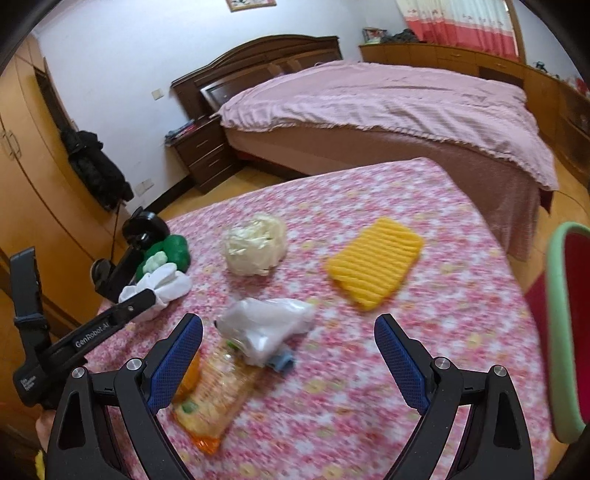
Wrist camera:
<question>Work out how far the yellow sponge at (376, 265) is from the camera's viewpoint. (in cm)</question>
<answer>Roughly 17.1 cm</answer>
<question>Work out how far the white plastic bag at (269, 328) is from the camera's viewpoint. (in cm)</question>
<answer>Roughly 13.4 cm</answer>
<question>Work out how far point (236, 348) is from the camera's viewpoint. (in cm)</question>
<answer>Roughly 16.2 cm</answer>
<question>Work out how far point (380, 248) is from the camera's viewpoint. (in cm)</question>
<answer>Roughly 18.0 cm</answer>
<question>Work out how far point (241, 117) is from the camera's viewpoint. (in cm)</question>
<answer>Roughly 131.2 cm</answer>
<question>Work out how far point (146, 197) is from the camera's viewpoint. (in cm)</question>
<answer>Roughly 171.9 cm</answer>
